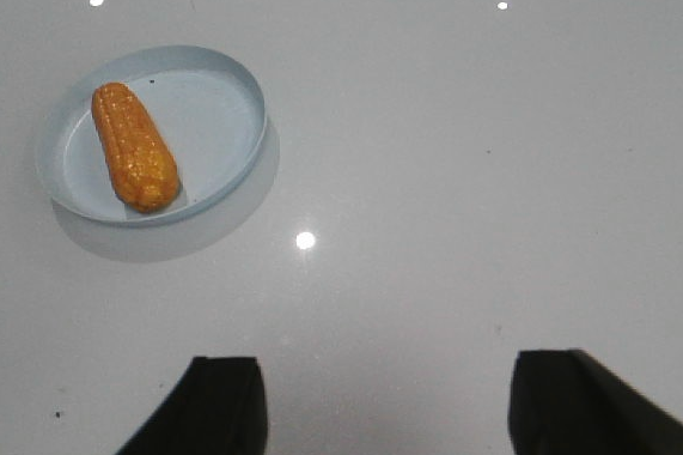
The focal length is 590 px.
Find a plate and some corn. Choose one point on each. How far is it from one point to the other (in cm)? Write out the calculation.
Plate: pixel (203, 101), depth ≈ 51.1 cm
Corn: pixel (140, 161), depth ≈ 42.5 cm
Offset in the image plane ≈ 6.6 cm
Depth offset = 51.1 − 42.5 = 8.6 cm
Distance = √(offset in the image plane² + depth offset²) = √(6.6² + 8.6²) = 10.8 cm
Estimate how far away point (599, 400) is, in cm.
9.5
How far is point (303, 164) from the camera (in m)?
0.47
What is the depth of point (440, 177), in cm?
45.5
